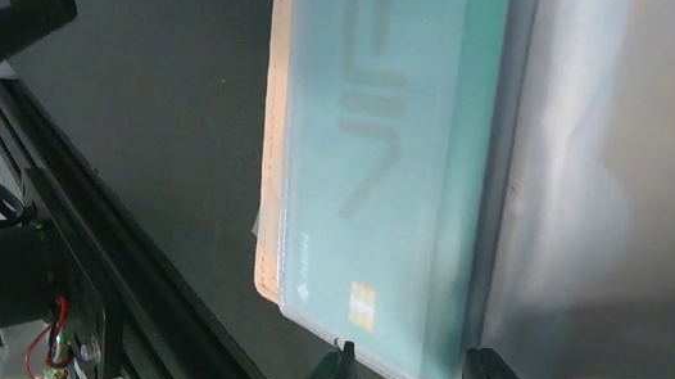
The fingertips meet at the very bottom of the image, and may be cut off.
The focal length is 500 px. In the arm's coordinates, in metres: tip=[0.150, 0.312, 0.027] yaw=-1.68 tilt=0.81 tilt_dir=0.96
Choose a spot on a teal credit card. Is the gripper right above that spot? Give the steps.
Teal credit card: pixel (398, 44)
Spot straight below the gripper: (455, 354)
Offset right in the image ≈ -0.014 m
Offset up in the image ≈ 0.065 m
Image right, in the arm's axes = (cos(yaw), sin(yaw)) = (cos(-1.68), sin(-1.68)) = (-0.109, -0.994)
Image up, in the arm's axes = (-sin(yaw), cos(yaw)) = (0.994, -0.109)
Move = offset right × image right + offset up × image up = -0.014 × (-0.109, -0.994) + 0.065 × (0.994, -0.109) = (0.066, 0.007) m
Target = tip + move = (0.150, 0.312) + (0.066, 0.007) = (0.216, 0.319) m
Distance to move = √(0.066² + 0.007²) = 0.066 m
Lined up (within 0.02 m)? 0.066 ≥ 0.02, so no
